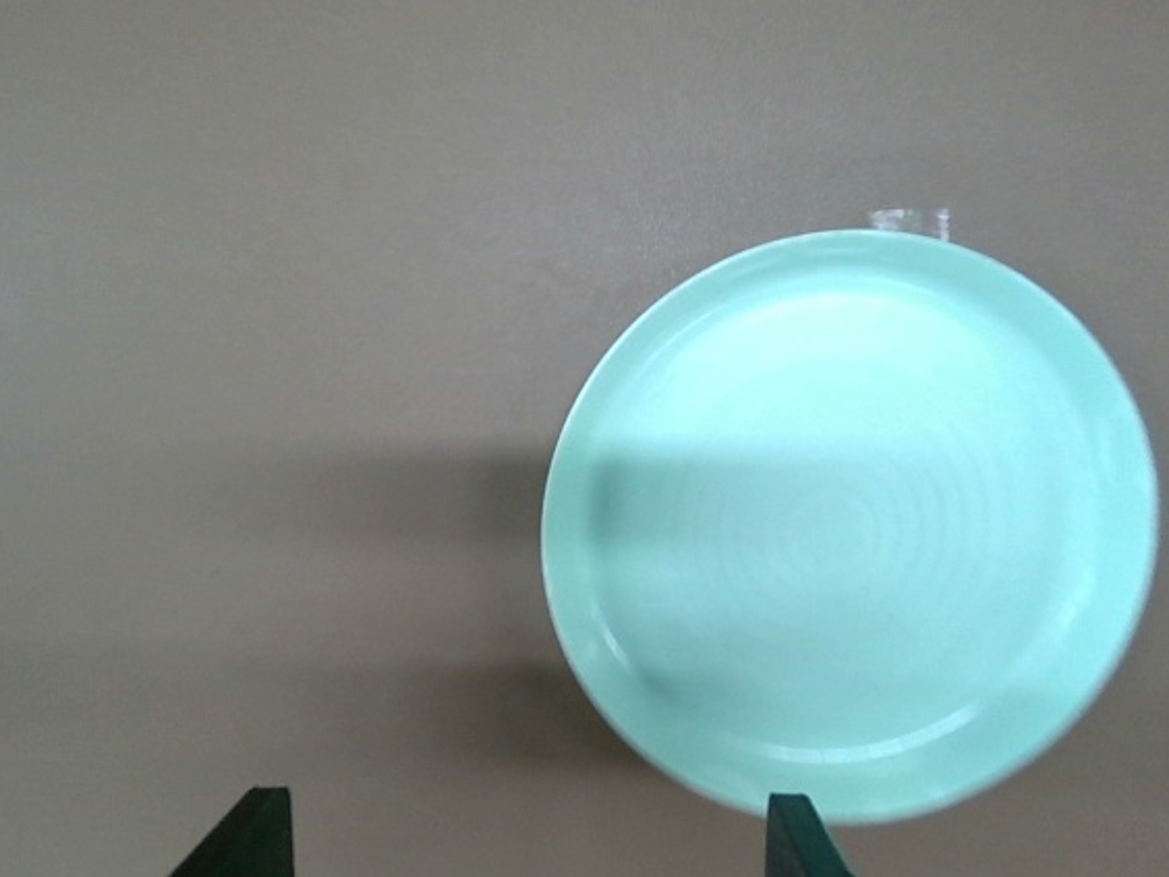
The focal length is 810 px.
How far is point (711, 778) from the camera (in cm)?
28.6
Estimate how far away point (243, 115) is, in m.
0.26
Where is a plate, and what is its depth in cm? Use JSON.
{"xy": [850, 529], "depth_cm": 26.9}
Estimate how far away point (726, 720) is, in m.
0.28
